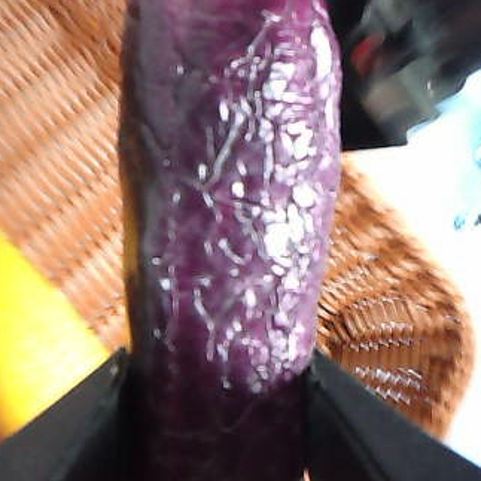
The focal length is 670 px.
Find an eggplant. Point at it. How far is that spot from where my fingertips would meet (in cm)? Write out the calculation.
Where the fingertips would meet: at (214, 369), depth ≈ 13.3 cm
Eggplant: at (233, 219), depth ≈ 10.1 cm
Forward = object depth − fingertip depth = 10.1 − 13.3 = -3.2 cm
Right of the fingertips ≈ 0.3 cm
Down from the fingertips ≈ -2.9 cm
Total distance = √(forward² + right² + down²) = √((-3.2)² + 0.3² + (-2.9)²) = 4.3 cm
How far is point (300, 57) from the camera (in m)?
0.098
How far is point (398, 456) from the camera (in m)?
0.088
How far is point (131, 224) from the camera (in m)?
0.107
